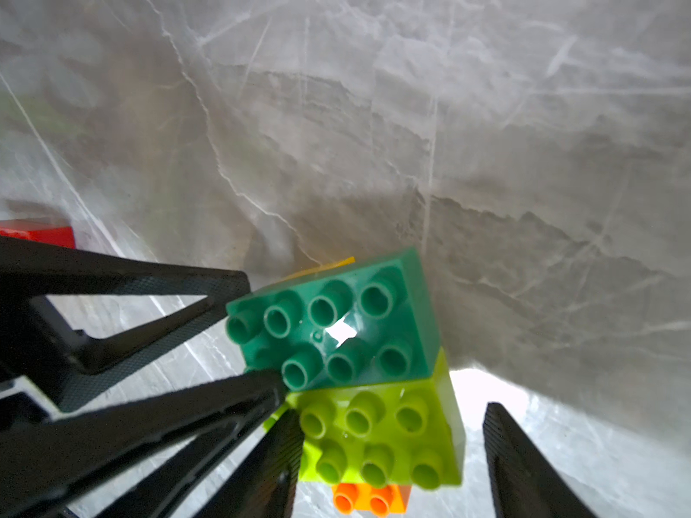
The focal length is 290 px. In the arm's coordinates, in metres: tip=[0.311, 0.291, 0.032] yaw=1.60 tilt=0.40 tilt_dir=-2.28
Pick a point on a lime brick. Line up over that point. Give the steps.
Lime brick: at (377, 435)
Going straight down, the gripper lands at: (387, 423)
Offset right in the image ≈ -0.001 m
Offset up in the image ≈ 0.003 m
Image right, in the arm's axes = (cos(yaw), sin(yaw)) = (cos(1.60), sin(1.60)) = (-0.029, 1.000)
Image up, in the arm's axes = (-sin(yaw), cos(yaw)) = (-1.000, -0.029)
Move = offset right × image right + offset up × image up = -0.001 × (-0.029, 1.000) + 0.003 × (-1.000, -0.029) = (-0.003, -0.001) m
Target = tip + move = (0.311, 0.291) + (-0.003, -0.001) = (0.308, 0.290) m
Length of the move = √((-0.003)² + (-0.001)²) = 0.003 m
Lined up before moving (within 0.02 m)? 0.003 < 0.02, so yes
